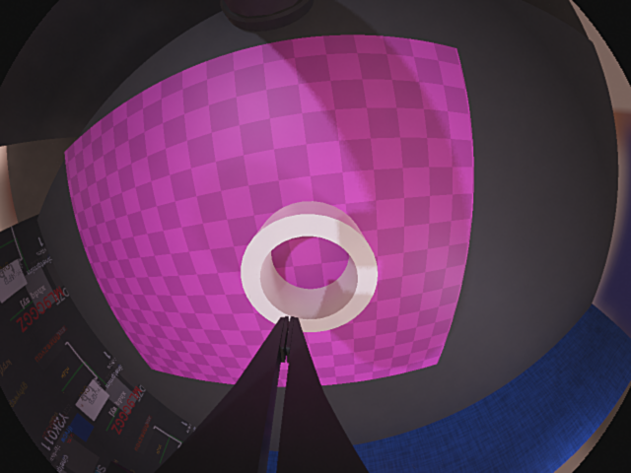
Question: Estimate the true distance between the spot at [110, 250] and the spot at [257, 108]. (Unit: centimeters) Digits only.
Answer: 27.5

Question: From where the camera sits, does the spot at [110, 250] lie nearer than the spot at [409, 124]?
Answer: no

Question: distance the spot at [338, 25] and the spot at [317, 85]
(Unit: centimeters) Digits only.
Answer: 7.2

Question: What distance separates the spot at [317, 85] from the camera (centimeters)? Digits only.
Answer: 15.5

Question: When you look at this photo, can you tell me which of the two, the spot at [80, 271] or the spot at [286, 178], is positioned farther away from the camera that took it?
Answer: spot at [80, 271]

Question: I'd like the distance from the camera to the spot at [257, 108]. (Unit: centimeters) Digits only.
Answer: 16.2

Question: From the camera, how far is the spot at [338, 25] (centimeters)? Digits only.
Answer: 13.2

